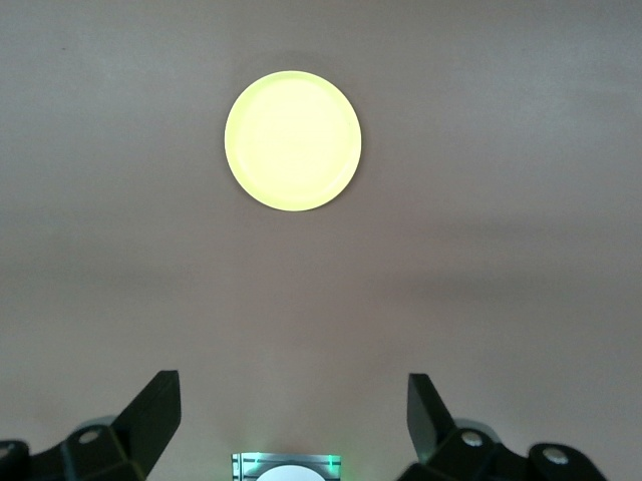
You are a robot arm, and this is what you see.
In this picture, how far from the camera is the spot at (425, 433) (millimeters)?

123

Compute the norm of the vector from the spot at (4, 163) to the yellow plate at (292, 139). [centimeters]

42

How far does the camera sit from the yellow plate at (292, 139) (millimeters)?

540

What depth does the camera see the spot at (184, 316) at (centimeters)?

62

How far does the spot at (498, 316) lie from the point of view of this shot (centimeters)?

62

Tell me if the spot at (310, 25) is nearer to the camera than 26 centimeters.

no

